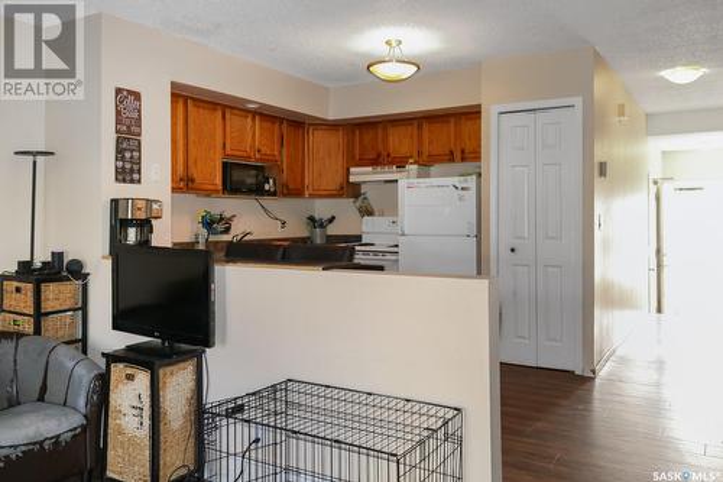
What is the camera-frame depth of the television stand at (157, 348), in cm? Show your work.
Edges: (127, 345), (193, 354)
Actual span parallel to the image plane: about 31.6 cm
Span in pixels = sqrt((193 - 127)^2 + (354 - 345)^2) = 67 px
Focal length: about 570 px
Distance = focal length * actual span / span in pixels = 570 * 31.6 / 67 = 268.8 cm
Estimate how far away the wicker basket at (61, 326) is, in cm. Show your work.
Edges: (41, 326), (80, 326)
Actual span parallel to the image plane: about 23.9 cm
Span in pixels = 80 - 41 = 39 px
Distance = focal length * actual span / span in pixels = 570 * 23.9 / 39 = 349.3 cm
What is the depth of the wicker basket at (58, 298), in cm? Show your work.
Edges: (40, 296), (80, 296)
Actual span parallel to the image plane: about 24.4 cm
Span in pixels = 80 - 40 = 40 px
Distance = focal length * actual span / span in pixels = 570 * 24.4 / 40 = 347.7 cm
